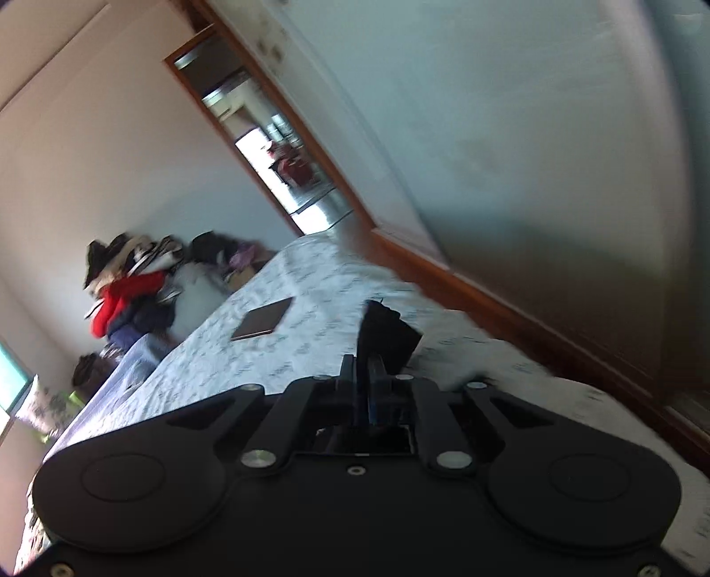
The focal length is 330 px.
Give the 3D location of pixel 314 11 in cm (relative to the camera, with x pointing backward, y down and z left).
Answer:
(-52.4, -60.2, 9.4)

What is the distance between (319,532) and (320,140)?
5.502 ft

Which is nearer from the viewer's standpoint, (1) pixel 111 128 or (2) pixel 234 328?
(2) pixel 234 328

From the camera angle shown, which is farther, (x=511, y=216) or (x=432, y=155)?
(x=432, y=155)

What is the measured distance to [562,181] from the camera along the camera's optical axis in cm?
36.2

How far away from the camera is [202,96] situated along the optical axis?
2.237m

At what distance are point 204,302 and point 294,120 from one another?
135.4 centimetres

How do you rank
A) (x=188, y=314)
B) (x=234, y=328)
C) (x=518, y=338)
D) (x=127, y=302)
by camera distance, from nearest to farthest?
1. (x=234, y=328)
2. (x=518, y=338)
3. (x=127, y=302)
4. (x=188, y=314)

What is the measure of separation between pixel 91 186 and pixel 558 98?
3.121m

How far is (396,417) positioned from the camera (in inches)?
3.67

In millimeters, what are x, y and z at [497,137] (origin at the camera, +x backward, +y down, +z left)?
(-424, -225, -206)

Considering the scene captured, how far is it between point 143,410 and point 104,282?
1966mm

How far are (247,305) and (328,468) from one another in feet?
2.207

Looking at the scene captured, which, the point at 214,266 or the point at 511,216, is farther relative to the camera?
the point at 214,266

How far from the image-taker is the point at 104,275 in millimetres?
1940

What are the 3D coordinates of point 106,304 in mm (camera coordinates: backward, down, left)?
(-1795, 107, 1738)

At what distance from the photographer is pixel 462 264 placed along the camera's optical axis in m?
0.960

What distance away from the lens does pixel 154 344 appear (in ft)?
3.963

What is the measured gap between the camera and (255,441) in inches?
2.40

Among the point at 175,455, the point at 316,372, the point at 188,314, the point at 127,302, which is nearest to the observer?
the point at 175,455

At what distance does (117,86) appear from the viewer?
183.0 cm

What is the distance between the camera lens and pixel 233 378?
0.468 metres

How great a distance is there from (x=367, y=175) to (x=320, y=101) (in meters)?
0.346
